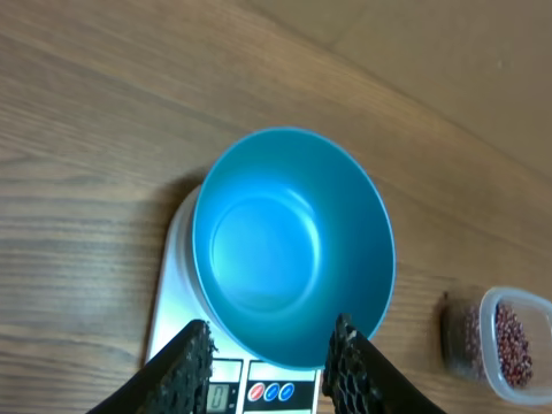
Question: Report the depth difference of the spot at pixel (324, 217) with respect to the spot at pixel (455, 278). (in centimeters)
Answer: -16.5

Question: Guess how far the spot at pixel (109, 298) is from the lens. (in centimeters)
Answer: 27.8

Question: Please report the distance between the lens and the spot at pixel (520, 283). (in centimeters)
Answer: 58.1

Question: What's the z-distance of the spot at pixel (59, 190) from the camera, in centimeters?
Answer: 27.8

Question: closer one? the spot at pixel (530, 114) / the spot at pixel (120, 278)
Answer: spot at pixel (120, 278)

